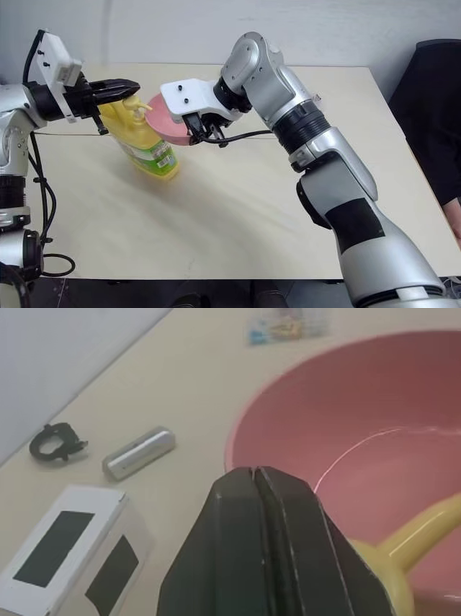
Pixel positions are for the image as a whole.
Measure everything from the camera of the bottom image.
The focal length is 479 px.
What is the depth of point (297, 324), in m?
0.576
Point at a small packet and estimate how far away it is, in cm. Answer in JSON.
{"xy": [291, 315], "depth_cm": 59.5}
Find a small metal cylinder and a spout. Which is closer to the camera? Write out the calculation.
Small metal cylinder: pixel (138, 454), depth ≈ 44.8 cm
Spout: pixel (429, 526), depth ≈ 14.0 cm
Depths: 14.0 < 44.8
Answer: spout
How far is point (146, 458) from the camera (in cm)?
45.2
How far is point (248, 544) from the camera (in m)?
0.067
